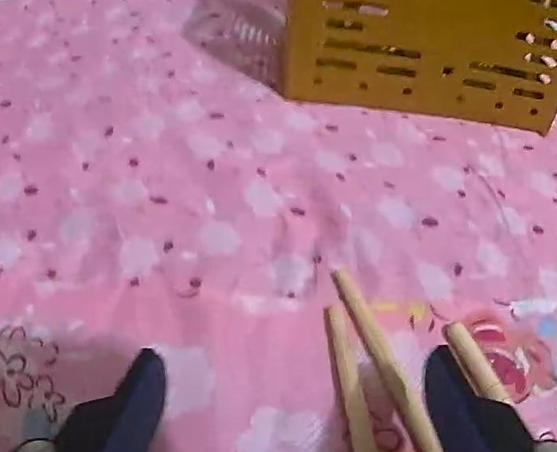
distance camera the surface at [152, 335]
approximately 5.6 inches
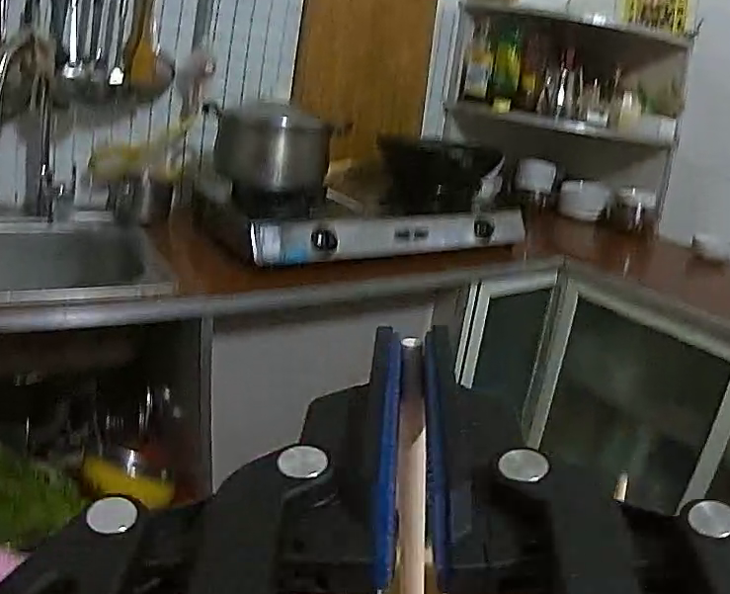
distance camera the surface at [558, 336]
approximately 58.8 inches
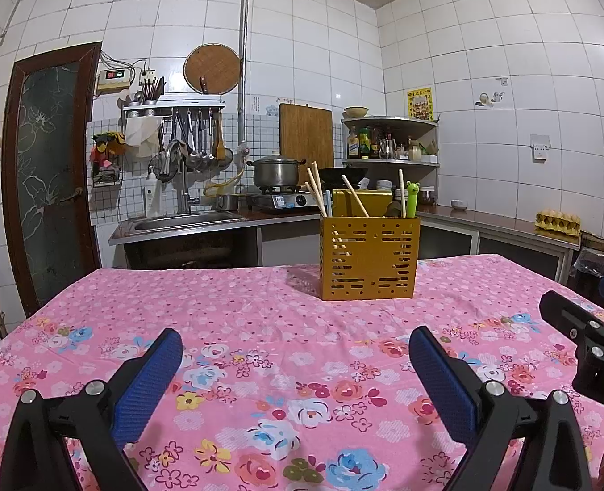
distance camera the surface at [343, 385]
approximately 9.1 inches
